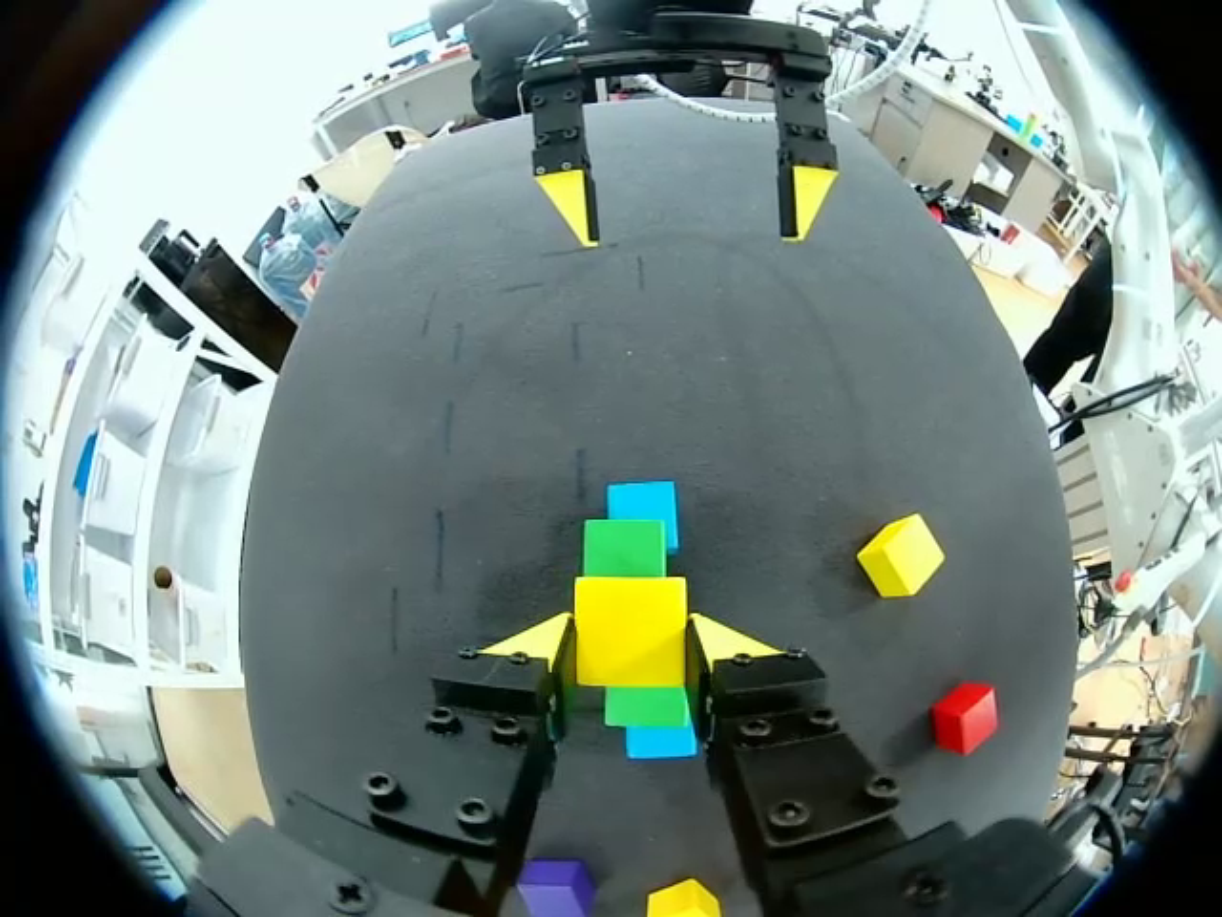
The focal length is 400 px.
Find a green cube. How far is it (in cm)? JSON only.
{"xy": [621, 545], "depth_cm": 14.2}
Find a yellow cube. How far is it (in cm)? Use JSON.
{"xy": [902, 554], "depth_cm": 15.8}
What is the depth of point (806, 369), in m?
0.228
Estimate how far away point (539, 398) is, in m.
0.233
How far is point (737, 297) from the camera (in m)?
0.249
